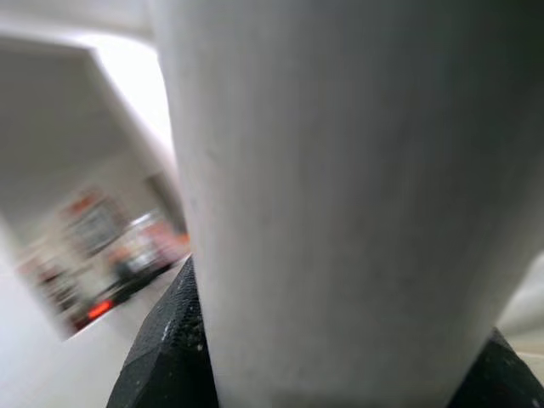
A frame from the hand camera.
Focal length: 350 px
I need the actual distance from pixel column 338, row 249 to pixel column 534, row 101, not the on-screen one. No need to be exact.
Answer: about 29mm
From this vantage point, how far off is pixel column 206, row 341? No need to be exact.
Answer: about 64mm
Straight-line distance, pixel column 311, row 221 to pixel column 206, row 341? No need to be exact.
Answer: about 33mm
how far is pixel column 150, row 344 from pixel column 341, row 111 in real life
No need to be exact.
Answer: about 51mm
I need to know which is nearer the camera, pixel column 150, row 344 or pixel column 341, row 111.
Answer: pixel column 341, row 111
